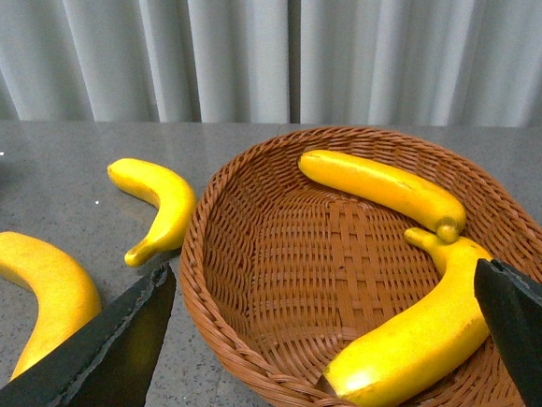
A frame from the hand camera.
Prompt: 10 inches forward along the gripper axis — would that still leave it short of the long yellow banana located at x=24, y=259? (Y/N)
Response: N

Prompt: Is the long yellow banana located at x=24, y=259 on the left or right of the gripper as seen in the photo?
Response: left

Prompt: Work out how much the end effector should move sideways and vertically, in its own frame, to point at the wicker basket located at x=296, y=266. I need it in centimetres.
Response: 0.2 right / 14.4 down

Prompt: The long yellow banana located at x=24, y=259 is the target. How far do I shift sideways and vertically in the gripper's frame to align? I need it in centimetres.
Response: 21.0 left / 12.3 down

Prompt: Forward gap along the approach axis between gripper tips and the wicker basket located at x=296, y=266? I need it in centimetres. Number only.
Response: 16.1

